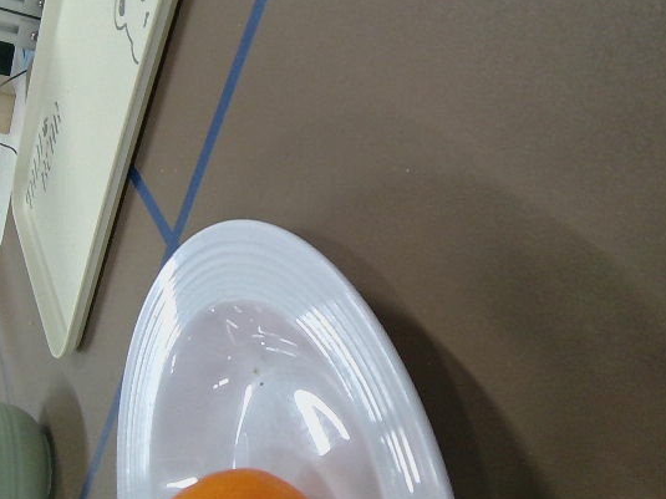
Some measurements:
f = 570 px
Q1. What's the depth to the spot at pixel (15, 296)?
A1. 25.6 inches

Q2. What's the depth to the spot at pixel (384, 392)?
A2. 5.9 inches

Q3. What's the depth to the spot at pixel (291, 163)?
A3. 9.8 inches

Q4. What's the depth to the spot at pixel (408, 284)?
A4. 7.6 inches

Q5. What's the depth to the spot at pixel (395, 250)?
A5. 7.9 inches

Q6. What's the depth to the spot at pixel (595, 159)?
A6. 5.8 inches

